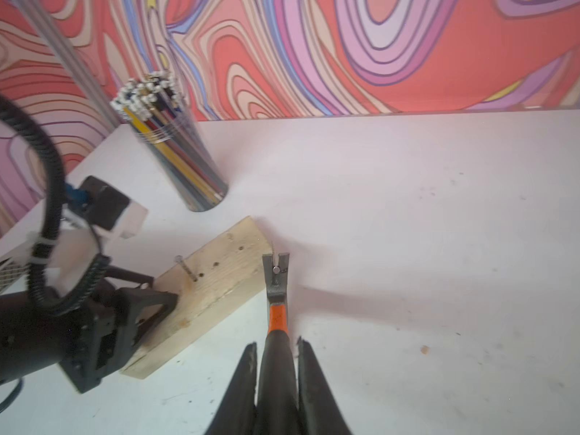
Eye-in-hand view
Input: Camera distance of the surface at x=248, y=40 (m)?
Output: Approx. 0.484 meters
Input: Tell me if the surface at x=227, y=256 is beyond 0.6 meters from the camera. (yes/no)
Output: No
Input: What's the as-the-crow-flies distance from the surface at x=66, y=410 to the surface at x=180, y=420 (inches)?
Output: Approx. 5.8 inches
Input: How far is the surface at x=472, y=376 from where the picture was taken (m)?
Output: Approx. 0.225 meters
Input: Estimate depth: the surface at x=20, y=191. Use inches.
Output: Approx. 21.0 inches
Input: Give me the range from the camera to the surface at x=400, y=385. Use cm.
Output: Approx. 23.0 centimeters
